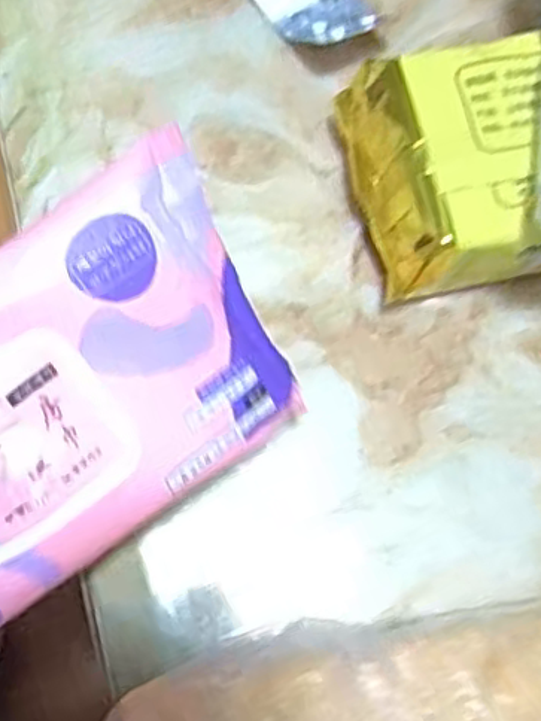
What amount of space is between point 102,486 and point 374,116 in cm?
17.0

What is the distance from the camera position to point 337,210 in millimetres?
355

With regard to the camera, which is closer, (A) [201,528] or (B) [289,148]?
(A) [201,528]

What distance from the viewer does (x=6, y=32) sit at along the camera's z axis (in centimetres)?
36.7

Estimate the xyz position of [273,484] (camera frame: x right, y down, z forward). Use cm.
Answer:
(0.1, 4.7, 32.2)

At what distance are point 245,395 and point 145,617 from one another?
0.093 metres

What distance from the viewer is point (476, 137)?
1.030ft

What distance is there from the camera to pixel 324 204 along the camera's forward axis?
356mm

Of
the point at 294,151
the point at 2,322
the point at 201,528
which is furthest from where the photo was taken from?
the point at 294,151

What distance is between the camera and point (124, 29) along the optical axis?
0.371m

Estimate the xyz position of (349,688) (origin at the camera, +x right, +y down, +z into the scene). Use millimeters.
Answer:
(25, 104, 268)

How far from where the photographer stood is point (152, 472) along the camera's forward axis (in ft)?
0.895

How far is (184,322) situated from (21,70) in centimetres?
16.3

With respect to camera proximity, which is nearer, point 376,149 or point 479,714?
point 479,714

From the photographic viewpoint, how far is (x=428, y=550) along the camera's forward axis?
31.9 cm

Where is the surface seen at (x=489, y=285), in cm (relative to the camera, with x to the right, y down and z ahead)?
(8.6, -2.9, 34.9)

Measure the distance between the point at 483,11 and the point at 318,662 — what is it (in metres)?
0.287

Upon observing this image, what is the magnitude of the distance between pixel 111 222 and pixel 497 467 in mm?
172

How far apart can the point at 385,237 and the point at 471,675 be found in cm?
15.9

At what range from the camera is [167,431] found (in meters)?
0.273

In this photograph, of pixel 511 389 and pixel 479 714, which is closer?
pixel 479 714

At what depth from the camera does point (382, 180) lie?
1.072ft

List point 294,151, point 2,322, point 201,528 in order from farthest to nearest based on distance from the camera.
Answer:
point 294,151, point 201,528, point 2,322
